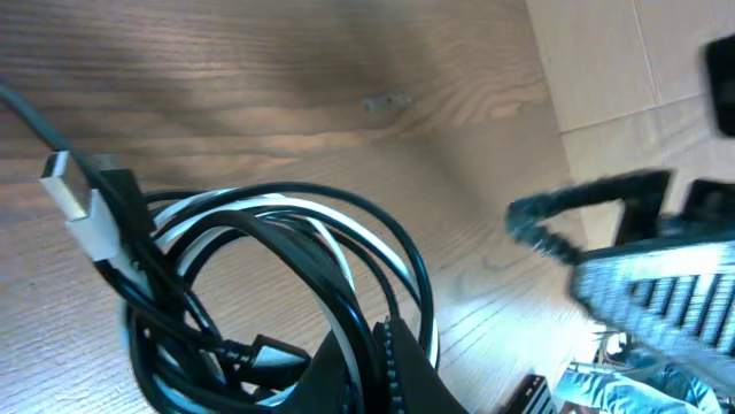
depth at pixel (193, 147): 27.3 centimetres
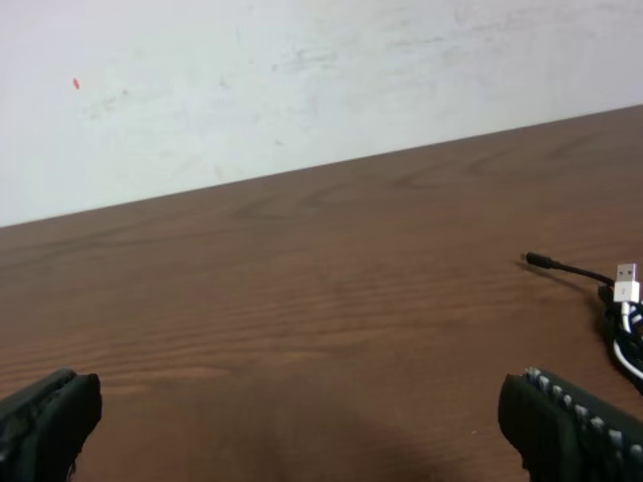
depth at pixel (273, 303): 38.2 centimetres
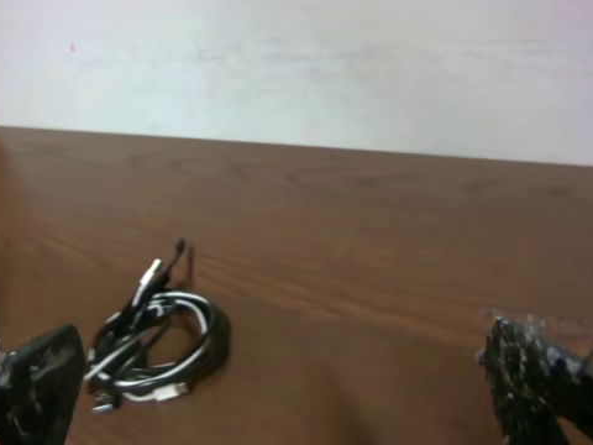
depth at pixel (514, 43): 48.9 centimetres
